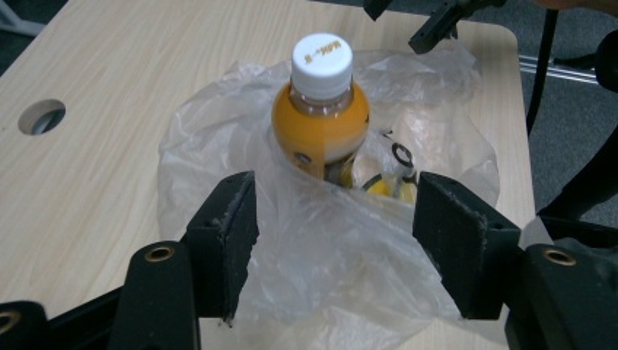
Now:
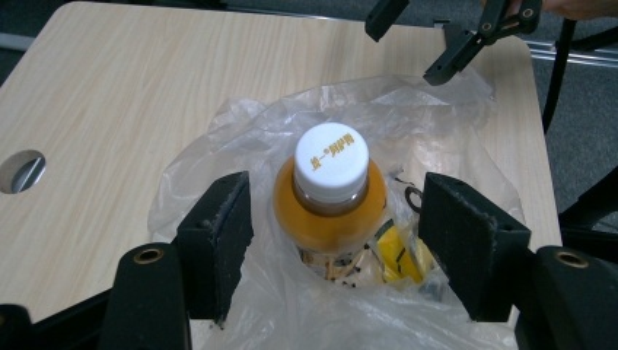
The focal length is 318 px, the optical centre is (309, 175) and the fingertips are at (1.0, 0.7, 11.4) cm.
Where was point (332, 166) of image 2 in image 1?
[322, 62]
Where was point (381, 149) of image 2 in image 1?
[373, 112]
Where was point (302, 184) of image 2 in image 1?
[297, 82]
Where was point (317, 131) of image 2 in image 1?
[311, 39]
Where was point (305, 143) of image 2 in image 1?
[301, 45]
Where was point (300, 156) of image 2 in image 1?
[296, 54]
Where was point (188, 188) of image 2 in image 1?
[196, 126]
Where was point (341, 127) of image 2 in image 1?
[332, 37]
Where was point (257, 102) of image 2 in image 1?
[263, 67]
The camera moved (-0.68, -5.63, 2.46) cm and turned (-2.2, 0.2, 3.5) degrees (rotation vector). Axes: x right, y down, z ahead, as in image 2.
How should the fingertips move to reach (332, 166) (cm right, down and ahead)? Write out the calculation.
In image 1: (322, 62)
Lens distortion: small
Corrected for the turn = (322, 62) rotated by (2.2, -0.2, -3.5) degrees = (314, 48)
Parallax in y = 48 - 166 = -118 px
Pixels from centre = 48 - 175 = -127 px
Depth = (focal length * move down - pixels from centre * move ahead) / parallax = (318 * (-5.63) - (-127) * 2.46) / (-118) = (-1790.34 - (-312.42)) / (-118) = -1477.92 / (-118) = 12.5 cm
Right of the camera = (x - centre x) * depth / focal length = (332 - 309) * 12.5 / 318 = 0.9 cm
Down from the camera = (y - centre y) * depth / focal length = (166 - 175) * 12.5 / 318 = -0.4 cm
Offset = (right, down, depth) - fingertips = (0.9, -0.4, 12.5) - (1.0, 0.7, 11.4) = (-0.1, -1.1, 1.1) cm
Between the fingers? maybe
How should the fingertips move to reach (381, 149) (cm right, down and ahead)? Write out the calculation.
In image 1: (373, 112)
Lens distortion: small
Corrected for the turn = (373, 112) rotated by (2.2, -0.2, -3.5) degrees = (368, 95)
Parallax in y = 95 - 149 = -54 px
Pixels from centre = 95 - 175 = -80 px
Depth = (focal length * move down - pixels from centre * move ahead) / parallax = (318 * (-5.63) - (-80) * 2.46) / (-54) = (-1790.34 - (-196.8)) / (-54) = -1593.54 / (-54) = 29.5 cm
Right of the camera = (x - centre x) * depth / focal length = (381 - 309) * 29.5 / 318 = 6.7 cm
Down from the camera = (y - centre y) * depth / focal length = (149 - 175) * 29.5 / 318 = -2.4 cm
Offset = (right, down, depth) - fingertips = (6.7, -2.4, 29.5) - (1.0, 0.7, 11.4) = (5.7, -3.1, 18.1) cm
Between the fingers? no
